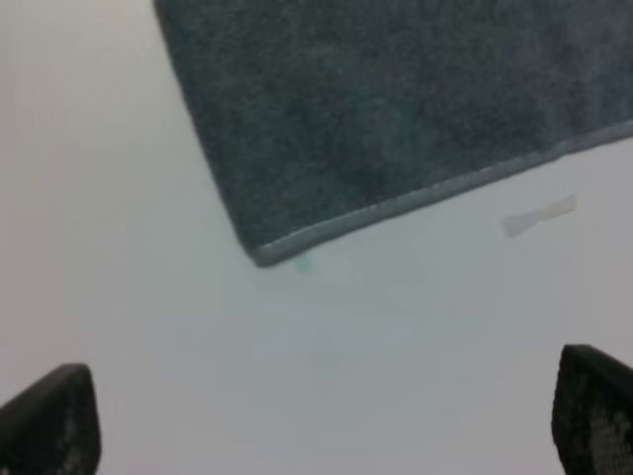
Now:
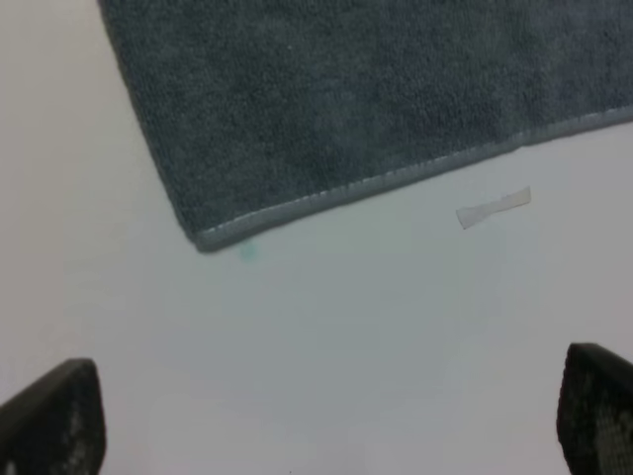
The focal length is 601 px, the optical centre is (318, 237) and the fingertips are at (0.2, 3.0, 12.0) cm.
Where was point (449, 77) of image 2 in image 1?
[492, 91]
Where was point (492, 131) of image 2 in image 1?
[535, 140]
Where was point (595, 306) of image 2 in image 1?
out of view
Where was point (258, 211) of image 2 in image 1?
[312, 225]
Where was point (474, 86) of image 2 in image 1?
[517, 98]
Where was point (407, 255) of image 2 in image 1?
[455, 265]
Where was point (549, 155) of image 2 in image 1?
[592, 162]
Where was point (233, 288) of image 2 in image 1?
[290, 300]
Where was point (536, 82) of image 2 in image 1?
[577, 92]
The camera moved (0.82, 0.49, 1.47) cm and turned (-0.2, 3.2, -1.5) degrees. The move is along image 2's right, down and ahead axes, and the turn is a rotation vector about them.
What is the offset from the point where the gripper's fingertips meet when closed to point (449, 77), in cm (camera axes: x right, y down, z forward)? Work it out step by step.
Same point in image 1: (492, 91)
Lens distortion: small
Without the rotation = (492, 91) rotated by (0.2, -3.2, 1.5) degrees = (460, 95)
Disparity in y = 95 - 77 = 18 px
Pixels from centre = 95 - 237 = -142 px
Depth = (focal length * move down - pixels from centre * move ahead) / disparity = (601 * 0.49 - (-142) * 1.47) / 18 = (294.49 - (-208.74)) / 18 = 503.23 / 18 = 28.0 cm
Right of the camera = (x - centre x) * depth / focal length = (449 - 318) * 28.0 / 601 = 6.1 cm
Down from the camera = (y - centre y) * depth / focal length = (77 - 237) * 28.0 / 601 = -7.5 cm
From the fingertips = (right, down, depth) - fingertips = (6.1, -7.5, 28.0) - (0.2, 3.0, 12.0) = (5.9, -10.5, 16.0) cm
Would the fingertips close on that exact spot? no
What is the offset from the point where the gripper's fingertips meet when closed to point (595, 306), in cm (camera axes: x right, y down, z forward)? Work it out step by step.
Same point in image 1: out of view, so can't triangulate
Depth by eye: about 32.3 cm
Right of the camera: about 14.7 cm
Down from the camera: about 3.6 cm
From the fingertips = (right, down, depth) - fingertips = (14.7, 3.6, 32.3) - (0.2, 3.0, 12.0) = (14.5, 0.6, 20.3) cm
Would the fingertips close on that exact spot? no
